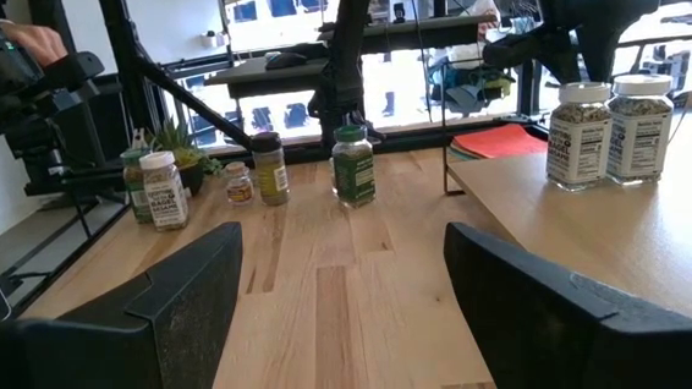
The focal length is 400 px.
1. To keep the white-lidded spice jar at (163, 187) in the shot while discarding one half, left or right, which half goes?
right
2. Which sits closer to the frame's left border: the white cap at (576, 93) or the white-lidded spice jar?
the white-lidded spice jar
